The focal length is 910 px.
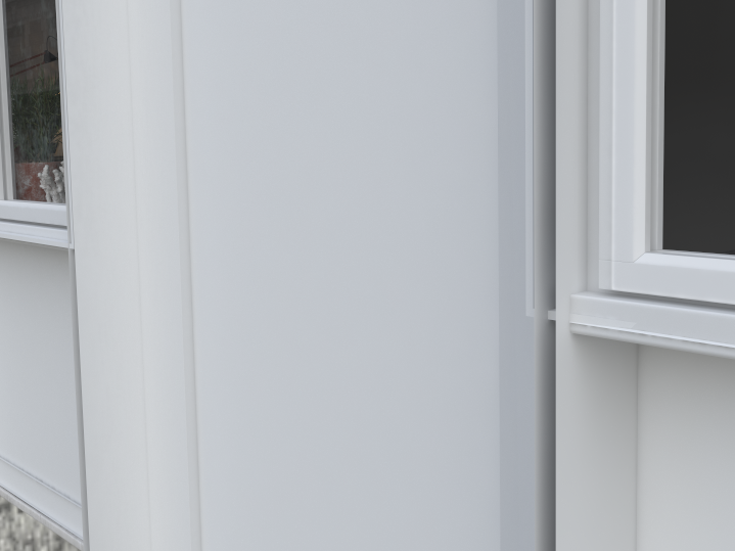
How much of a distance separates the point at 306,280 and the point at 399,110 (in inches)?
14.4

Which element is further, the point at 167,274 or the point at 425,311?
the point at 167,274

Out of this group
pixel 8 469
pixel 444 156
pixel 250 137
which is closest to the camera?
pixel 444 156

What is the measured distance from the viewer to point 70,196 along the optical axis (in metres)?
1.82

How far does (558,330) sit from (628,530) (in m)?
0.31

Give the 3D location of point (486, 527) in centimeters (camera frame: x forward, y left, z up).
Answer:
(136, -17, -37)

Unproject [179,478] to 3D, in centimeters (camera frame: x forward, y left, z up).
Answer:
(191, 39, -43)

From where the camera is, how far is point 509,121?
1.20 m

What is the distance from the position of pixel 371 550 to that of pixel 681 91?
5172 millimetres

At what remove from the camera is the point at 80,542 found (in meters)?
2.31

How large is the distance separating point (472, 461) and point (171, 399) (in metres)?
0.78

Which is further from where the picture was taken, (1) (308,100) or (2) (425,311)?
(1) (308,100)

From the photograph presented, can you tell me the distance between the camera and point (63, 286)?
2260 mm

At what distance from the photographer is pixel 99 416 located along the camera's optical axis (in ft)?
6.24

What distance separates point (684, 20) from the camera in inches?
233

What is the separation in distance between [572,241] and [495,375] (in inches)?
13.4

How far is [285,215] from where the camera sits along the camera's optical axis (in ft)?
5.25

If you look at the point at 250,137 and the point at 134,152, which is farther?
the point at 134,152

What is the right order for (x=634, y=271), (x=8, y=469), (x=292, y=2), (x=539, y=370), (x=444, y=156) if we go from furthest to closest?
(x=8, y=469)
(x=292, y=2)
(x=444, y=156)
(x=539, y=370)
(x=634, y=271)

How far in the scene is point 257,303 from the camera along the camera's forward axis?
169 cm

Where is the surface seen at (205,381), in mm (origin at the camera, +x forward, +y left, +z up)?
(1843, 329, -216)

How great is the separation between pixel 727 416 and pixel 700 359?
2.7 inches

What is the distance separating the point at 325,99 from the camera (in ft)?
4.89
